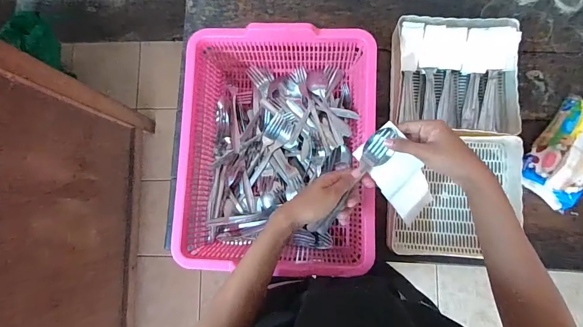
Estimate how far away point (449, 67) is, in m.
0.60
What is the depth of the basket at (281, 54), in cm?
59.9
